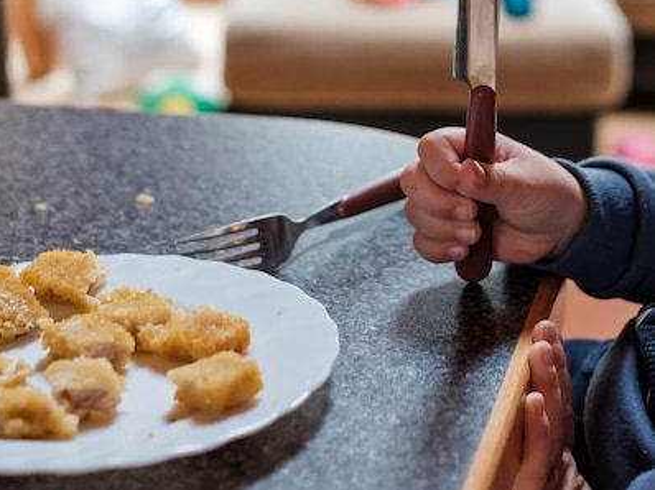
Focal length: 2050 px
How much jaw opening does the fork require? Tell me briefly.
From the image, the width of the fork is estimated at 1.0in.
How far away from the viewer does the knife sit? Tell me briefly.
The camera is separated from the knife by 39.6in.
please estimate depth for the white plate
Tell me briefly.
In camera coordinates, the white plate has a depth of 36.6in.
